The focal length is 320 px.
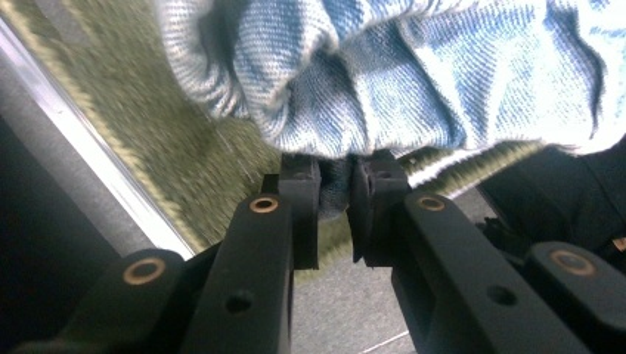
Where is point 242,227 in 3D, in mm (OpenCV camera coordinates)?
(-16, 11, 73)

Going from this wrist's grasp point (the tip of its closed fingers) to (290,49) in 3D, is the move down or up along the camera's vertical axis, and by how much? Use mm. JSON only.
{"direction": "up", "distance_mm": 23}

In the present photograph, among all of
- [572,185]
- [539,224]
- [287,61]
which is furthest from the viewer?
[539,224]

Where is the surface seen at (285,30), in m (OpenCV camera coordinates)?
(-0.006, -0.031, 0.068)

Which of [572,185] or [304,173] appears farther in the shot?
[572,185]

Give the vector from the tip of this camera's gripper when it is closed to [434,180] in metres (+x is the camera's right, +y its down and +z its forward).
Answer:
(0.046, 0.006, 0.026)

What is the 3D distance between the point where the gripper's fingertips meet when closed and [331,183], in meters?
0.008

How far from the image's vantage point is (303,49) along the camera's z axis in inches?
2.70

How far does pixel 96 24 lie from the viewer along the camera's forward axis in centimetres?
16.9

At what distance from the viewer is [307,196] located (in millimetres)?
88

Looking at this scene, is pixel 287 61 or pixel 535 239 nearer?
pixel 287 61

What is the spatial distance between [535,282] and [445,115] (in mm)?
43

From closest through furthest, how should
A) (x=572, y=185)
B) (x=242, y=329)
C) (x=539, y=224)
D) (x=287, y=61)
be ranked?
(x=242, y=329)
(x=287, y=61)
(x=572, y=185)
(x=539, y=224)

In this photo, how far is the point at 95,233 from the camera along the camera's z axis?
94.8cm

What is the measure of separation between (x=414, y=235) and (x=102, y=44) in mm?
180

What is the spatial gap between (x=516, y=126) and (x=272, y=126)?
0.062m

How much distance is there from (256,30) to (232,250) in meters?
0.048

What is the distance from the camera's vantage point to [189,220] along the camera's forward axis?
150 mm

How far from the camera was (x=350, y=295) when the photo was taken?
3.463 feet

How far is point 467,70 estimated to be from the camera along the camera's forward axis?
0.078m

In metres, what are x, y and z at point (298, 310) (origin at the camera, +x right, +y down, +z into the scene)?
(-0.048, 0.449, 1.077)

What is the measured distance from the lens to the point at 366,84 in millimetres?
82

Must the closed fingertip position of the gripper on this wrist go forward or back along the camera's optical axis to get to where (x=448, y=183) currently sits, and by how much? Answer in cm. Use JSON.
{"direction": "forward", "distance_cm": 2.5}

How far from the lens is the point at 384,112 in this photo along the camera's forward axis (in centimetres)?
8.3

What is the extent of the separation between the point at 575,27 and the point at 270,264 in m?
0.088

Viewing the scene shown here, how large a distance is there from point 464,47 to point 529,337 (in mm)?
63

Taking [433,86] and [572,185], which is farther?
[572,185]
